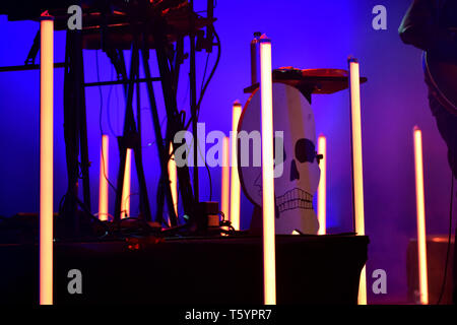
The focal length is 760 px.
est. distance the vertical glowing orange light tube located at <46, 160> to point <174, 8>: 1.57 m.
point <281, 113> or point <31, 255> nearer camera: Point <31, 255>.
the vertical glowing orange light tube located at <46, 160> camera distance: 2.99 m.
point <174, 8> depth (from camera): 4.24 m.
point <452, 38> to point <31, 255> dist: 2.73 m.
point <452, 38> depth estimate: 4.46 m.
